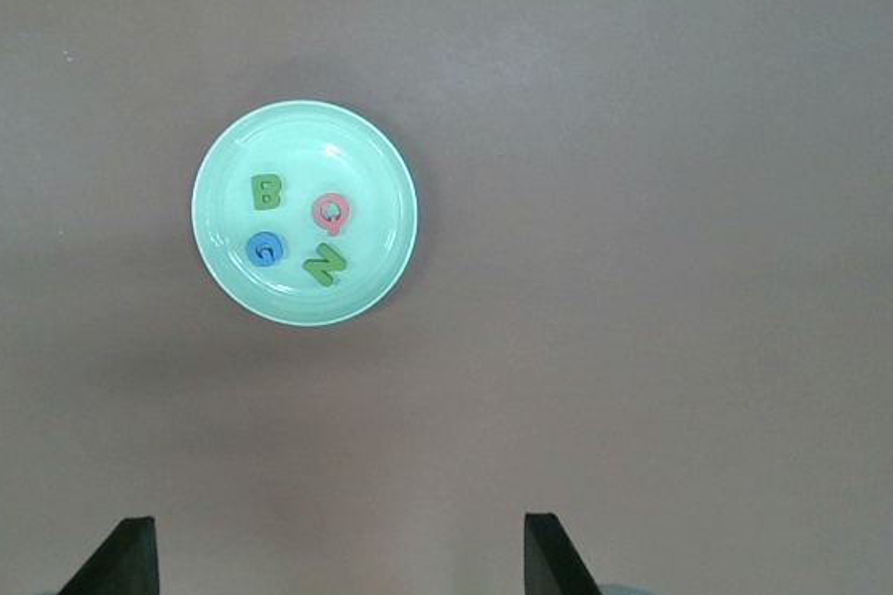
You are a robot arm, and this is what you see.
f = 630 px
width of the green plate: 0.20 meters
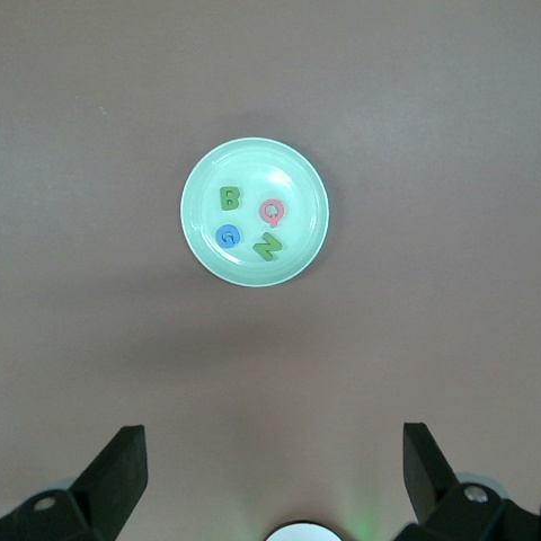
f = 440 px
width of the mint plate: 0.20 meters
